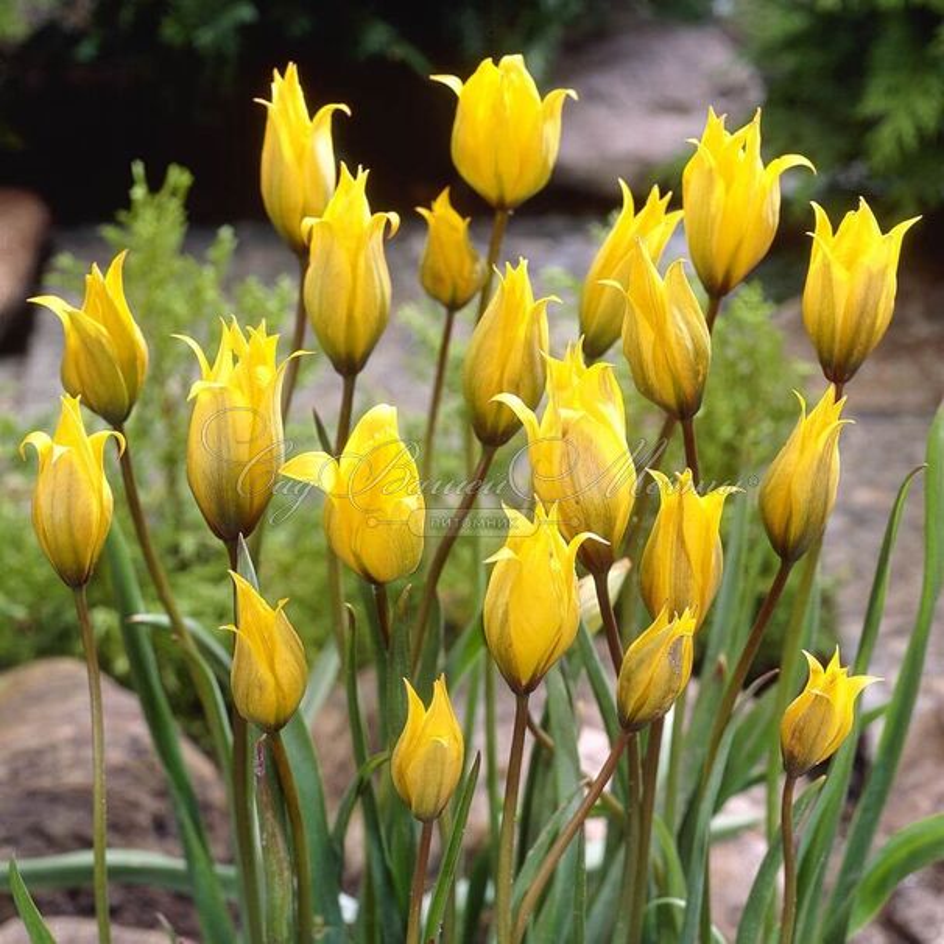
**Question:** Please identify which of the tulip stem at column 175, row 614 and the yellow tulip at column 581, row 454 is nearest the camera.
**Answer:** The yellow tulip.

**Question:** Judging by depth only, is pixel column 563, row 734 nearer to the viewer than pixel column 341, row 505? Return a boolean.
**Answer:** False

**Question:** Depth to pixel column 337, row 223, please.
**Answer:** 0.640 metres.

**Question:** From the camera, how far is pixel column 374, row 527?
**Answer:** 0.591 metres.

